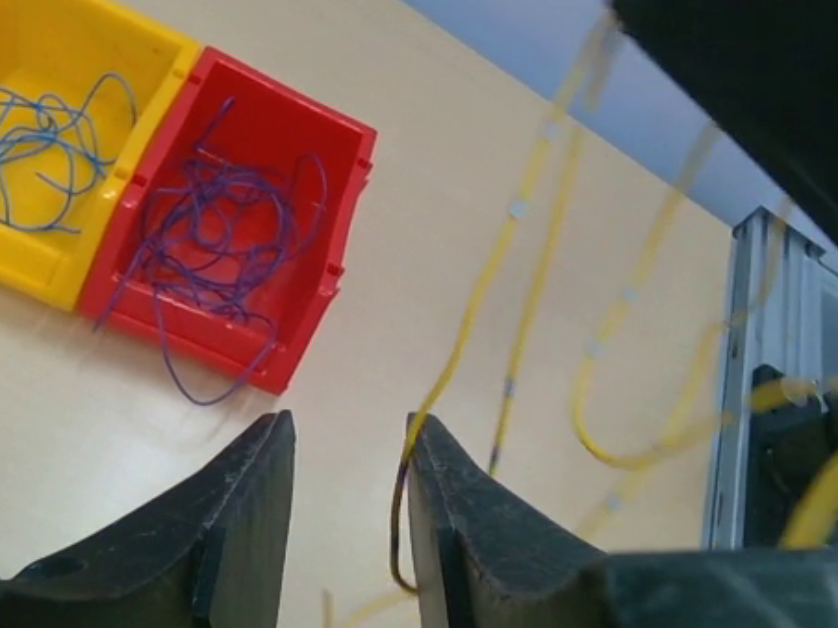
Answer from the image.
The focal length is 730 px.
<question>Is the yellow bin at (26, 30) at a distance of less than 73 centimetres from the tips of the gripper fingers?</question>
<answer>Yes.</answer>
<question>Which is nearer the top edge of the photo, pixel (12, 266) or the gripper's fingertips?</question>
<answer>Pixel (12, 266).</answer>
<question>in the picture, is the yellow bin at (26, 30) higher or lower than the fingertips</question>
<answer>Higher.</answer>
